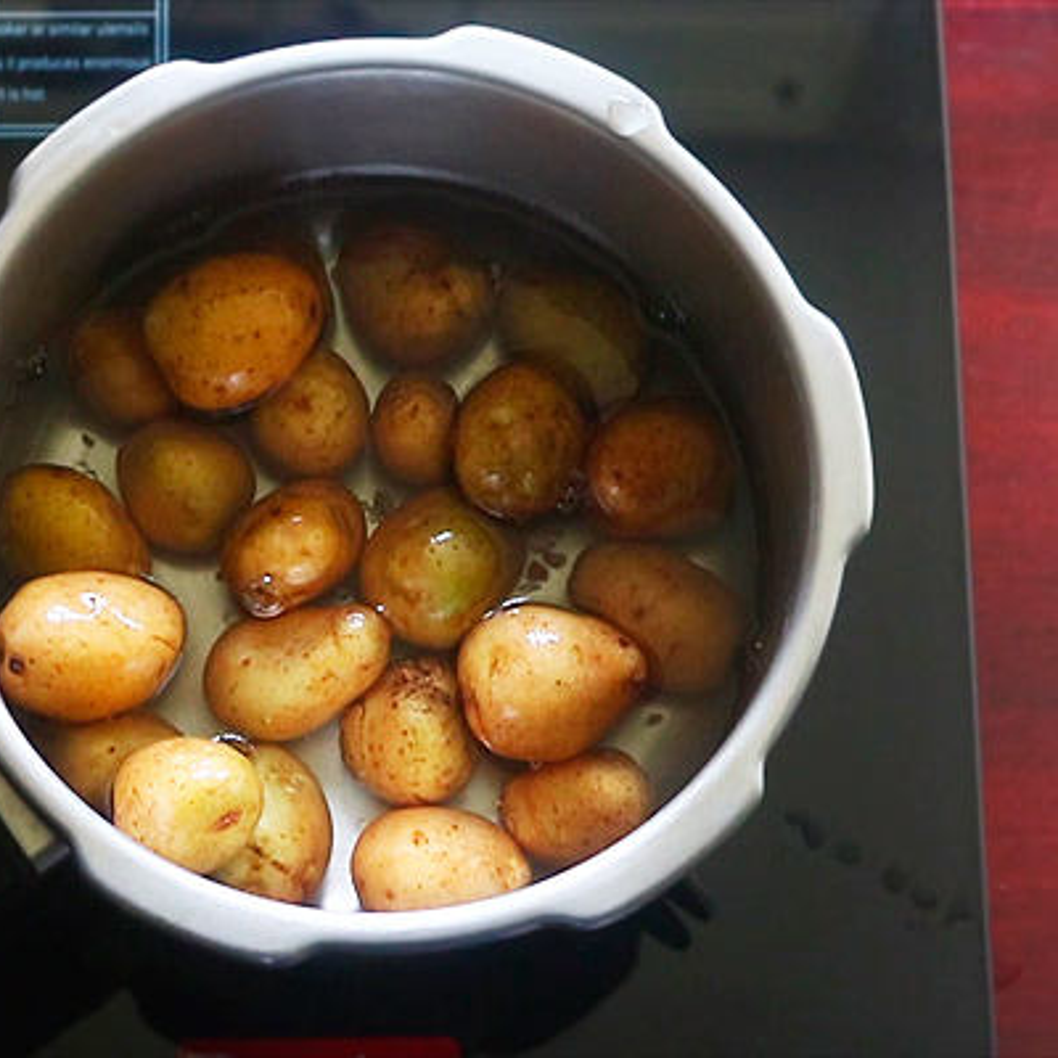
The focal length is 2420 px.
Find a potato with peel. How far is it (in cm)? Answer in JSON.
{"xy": [294, 670], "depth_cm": 54.4}
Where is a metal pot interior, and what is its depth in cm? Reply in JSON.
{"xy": [379, 154], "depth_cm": 56.3}
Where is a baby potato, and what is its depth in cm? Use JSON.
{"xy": [85, 644], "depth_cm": 52.1}
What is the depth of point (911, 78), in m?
0.597
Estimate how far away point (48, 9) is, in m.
0.601
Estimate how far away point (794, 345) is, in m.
0.484
